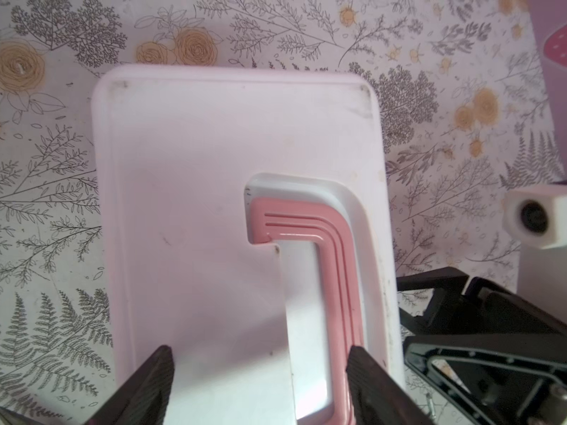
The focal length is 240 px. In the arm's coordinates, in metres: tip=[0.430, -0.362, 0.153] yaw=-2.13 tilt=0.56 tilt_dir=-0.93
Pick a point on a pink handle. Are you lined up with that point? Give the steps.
Pink handle: pixel (332, 258)
Spot straight below the gripper: (253, 346)
Error right in the picture ≈ 0.043 m
Error up in the picture ≈ 0.034 m
Picture right, in the arm's axes = (cos(yaw), sin(yaw)) = (cos(-2.13), sin(-2.13)) = (-0.531, -0.848)
Picture up, in the arm's axes = (-sin(yaw), cos(yaw)) = (0.848, -0.531)
Move = error right × picture right + error up × picture up = 0.043 × (-0.531, -0.848) + 0.034 × (0.848, -0.531) = (0.006, -0.055) m
Target = tip + move = (0.430, -0.362) + (0.006, -0.055) = (0.436, -0.417) m
Length of the move = √(0.006² + (-0.055)²) = 0.055 m
Lined up (within 0.02 m)? 0.055 ≥ 0.02, so no
